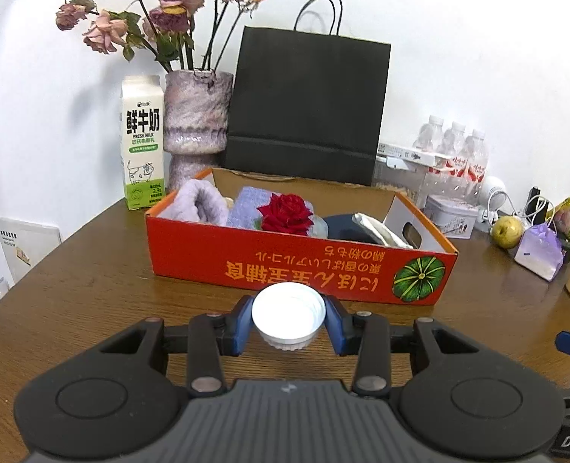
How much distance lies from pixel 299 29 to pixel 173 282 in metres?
0.515

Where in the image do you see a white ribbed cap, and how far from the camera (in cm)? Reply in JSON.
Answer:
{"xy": [289, 315], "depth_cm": 13.4}

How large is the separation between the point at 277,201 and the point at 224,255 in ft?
0.253

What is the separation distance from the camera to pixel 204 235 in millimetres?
259

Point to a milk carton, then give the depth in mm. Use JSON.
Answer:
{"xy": [143, 142], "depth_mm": 410}

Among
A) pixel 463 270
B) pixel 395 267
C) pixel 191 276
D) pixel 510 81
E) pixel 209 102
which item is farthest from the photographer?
pixel 510 81

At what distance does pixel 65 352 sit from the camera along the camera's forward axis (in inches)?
6.62

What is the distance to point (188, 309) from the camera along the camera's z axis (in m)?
0.249

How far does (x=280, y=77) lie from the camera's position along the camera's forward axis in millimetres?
411

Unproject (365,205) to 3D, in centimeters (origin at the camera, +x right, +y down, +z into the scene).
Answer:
(13.8, -4.5, 47.1)

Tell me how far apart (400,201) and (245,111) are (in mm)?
295

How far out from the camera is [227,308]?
0.847 ft

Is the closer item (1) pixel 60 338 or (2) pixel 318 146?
(1) pixel 60 338

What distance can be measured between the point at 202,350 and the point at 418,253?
23.7 cm

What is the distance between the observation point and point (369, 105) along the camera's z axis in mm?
413

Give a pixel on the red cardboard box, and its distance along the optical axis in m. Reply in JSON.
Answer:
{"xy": [299, 272], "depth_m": 0.271}

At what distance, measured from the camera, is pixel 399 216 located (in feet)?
1.396

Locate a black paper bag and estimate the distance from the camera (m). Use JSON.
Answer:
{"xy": [308, 106], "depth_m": 0.427}

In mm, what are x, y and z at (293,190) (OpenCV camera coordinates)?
(14, -68, 468)

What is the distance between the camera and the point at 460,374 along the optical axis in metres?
0.055

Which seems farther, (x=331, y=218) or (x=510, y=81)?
(x=510, y=81)
